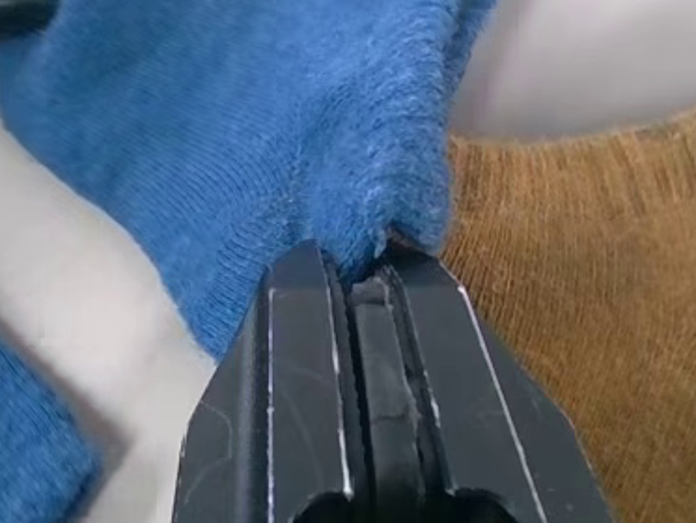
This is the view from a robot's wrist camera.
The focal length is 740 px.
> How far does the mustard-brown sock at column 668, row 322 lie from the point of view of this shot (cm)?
11.5 cm.
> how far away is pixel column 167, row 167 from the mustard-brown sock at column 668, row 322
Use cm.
Estimated: 9.3 cm.
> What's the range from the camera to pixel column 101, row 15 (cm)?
I'd estimate 15.9 cm.
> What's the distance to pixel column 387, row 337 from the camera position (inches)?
Its depth is about 2.9 in.
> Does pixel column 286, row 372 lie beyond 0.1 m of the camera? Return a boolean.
false
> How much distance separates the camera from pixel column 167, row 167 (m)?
I'd estimate 0.145 m.
